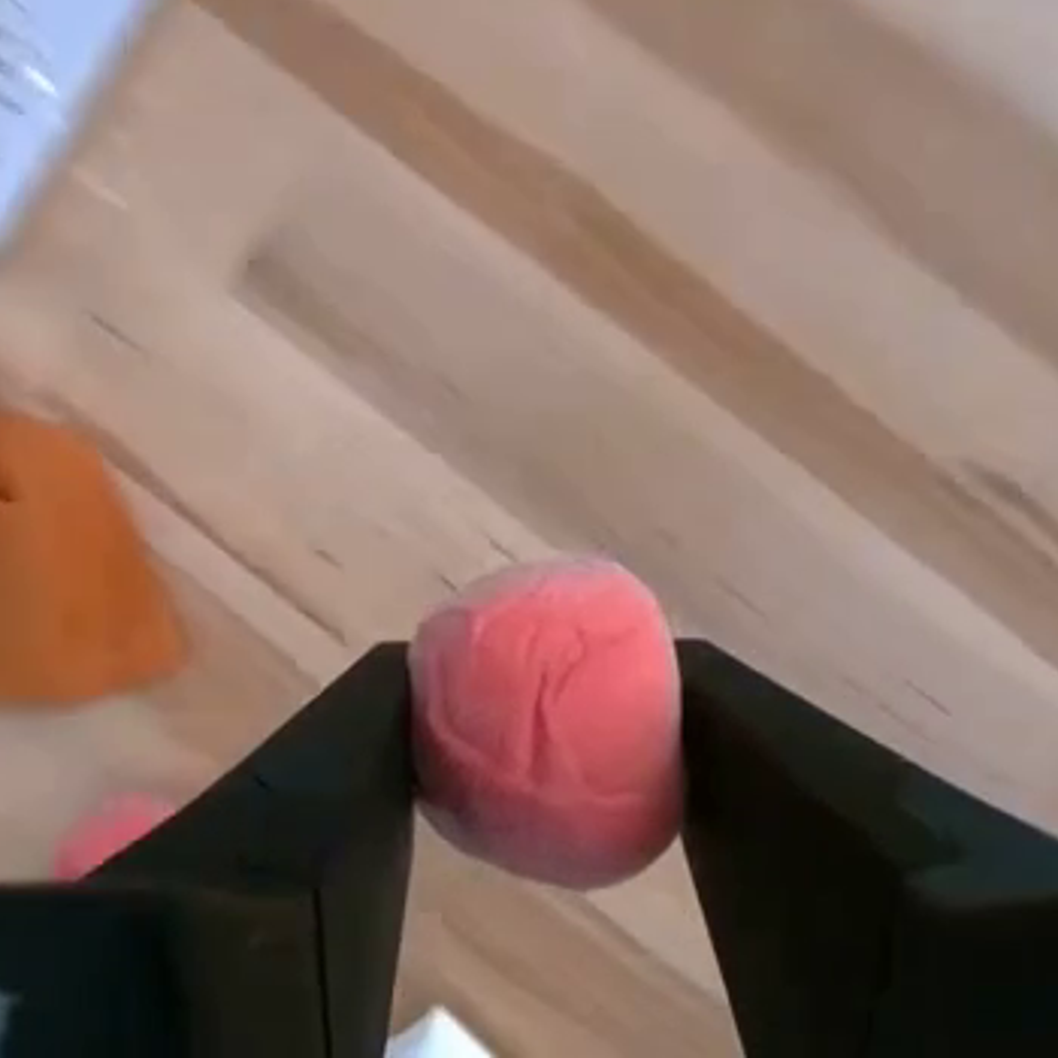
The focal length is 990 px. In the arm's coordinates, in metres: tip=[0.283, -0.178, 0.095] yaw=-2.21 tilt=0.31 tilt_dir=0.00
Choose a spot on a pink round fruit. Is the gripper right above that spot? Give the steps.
Pink round fruit: at (545, 720)
Going straight down, the gripper lands at: (557, 682)
Error right in the image: about 0.001 m
Error up in the image: about 0.002 m
Image right, in the arm's axes = (cos(yaw), sin(yaw)) = (cos(-2.21), sin(-2.21)) = (-0.597, -0.803)
Image up, in the arm's axes = (-sin(yaw), cos(yaw)) = (0.803, -0.597)
Move = error right * image right + error up * image up = 0.001 * (-0.597, -0.803) + 0.002 * (0.803, -0.597) = (0.001, -0.002) m
New position = tip + move = (0.283, -0.178) + (0.001, -0.002) = (0.284, -0.180) m
Distance to move = sqrt(0.001^2 + (-0.002)^2) = 0.002 m
Lined up (within 0.02 m)? 0.002 < 0.02, so yes
